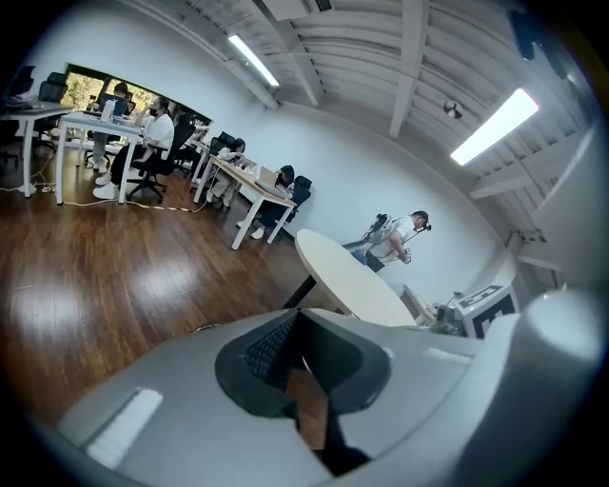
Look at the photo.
> Tell me the distance from the camera to the spot at pixel (308, 192).
1. 1.43 metres 2. 6.26 metres 3. 3.82 metres 4. 2.34 metres
4
> What is the depth value of the spot at pixel (278, 185)?
1. 3.39 metres 2. 1.15 metres 3. 1.98 metres 4. 5.83 metres
3
> distance camera the spot at pixel (363, 151)
1. 3.23 metres 2. 2.01 metres 3. 1.25 metres
2
> From where the camera is, is the spot at pixel (205, 207) the more distant one compared to the spot at pixel (327, 165)?
1. Yes 2. No
2
